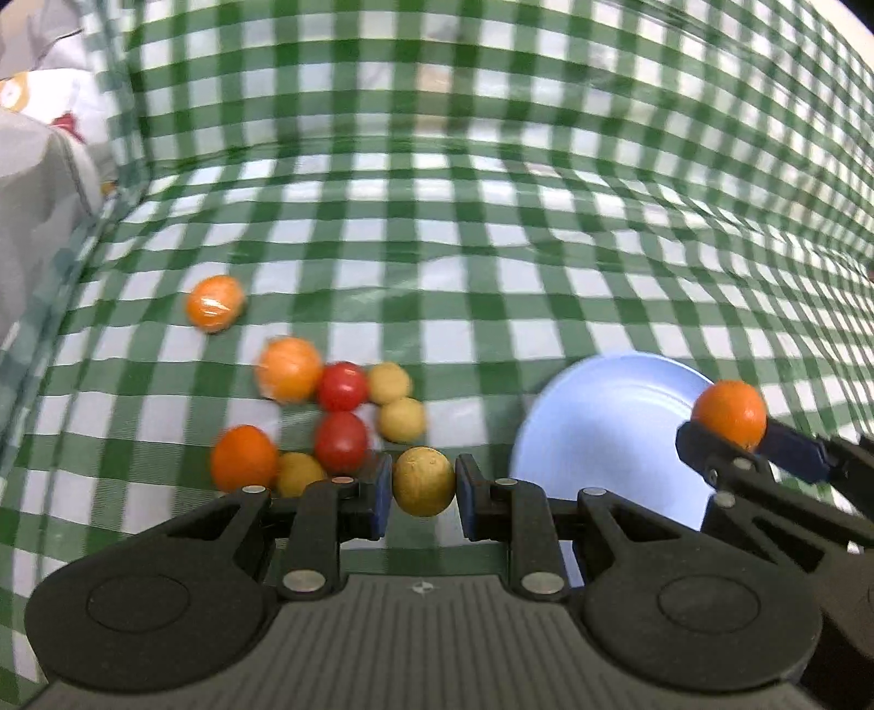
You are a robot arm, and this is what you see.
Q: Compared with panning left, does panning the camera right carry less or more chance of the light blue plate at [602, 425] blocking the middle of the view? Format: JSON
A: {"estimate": "more"}
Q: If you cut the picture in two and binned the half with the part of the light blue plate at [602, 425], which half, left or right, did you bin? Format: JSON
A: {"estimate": "right"}
